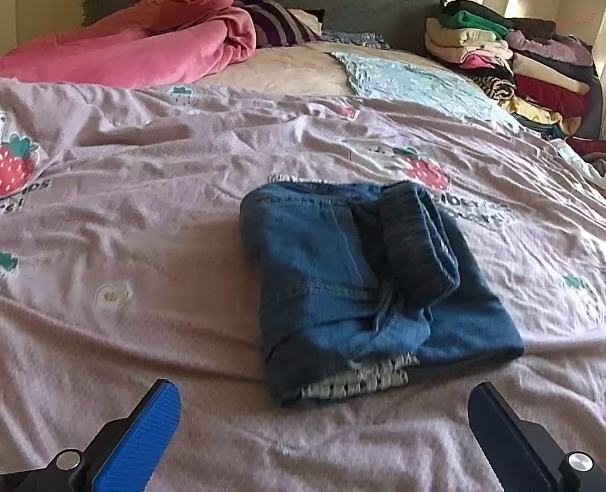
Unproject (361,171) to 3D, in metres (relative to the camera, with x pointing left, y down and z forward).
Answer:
(-0.071, -0.093, 0.436)

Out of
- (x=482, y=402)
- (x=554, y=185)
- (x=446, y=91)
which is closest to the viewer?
(x=482, y=402)

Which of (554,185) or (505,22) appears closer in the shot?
(554,185)

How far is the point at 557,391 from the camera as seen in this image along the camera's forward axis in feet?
0.691

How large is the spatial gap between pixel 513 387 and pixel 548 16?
2.764 m

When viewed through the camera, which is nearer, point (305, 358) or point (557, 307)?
point (305, 358)

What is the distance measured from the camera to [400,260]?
231 mm

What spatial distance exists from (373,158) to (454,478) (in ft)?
1.301

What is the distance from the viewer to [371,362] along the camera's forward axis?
0.648ft

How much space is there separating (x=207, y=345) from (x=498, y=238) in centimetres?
33.2

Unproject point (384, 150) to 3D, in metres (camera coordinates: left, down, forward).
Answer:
(-0.114, -0.139, 0.493)

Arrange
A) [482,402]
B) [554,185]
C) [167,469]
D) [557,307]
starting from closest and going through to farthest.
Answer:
[482,402], [167,469], [557,307], [554,185]

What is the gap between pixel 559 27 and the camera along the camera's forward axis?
1622mm

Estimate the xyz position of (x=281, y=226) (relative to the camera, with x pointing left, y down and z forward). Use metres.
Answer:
(0.015, -0.013, 0.248)

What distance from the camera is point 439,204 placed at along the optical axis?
40.2cm

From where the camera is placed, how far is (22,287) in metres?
0.239

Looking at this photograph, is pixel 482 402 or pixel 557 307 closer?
pixel 482 402

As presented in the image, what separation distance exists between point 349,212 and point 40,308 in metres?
0.257

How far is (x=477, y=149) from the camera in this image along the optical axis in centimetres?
59.1

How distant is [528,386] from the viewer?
8.41 inches

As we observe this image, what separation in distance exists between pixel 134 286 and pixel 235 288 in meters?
0.083

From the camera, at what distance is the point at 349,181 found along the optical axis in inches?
16.26

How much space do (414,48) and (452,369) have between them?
213.3 cm
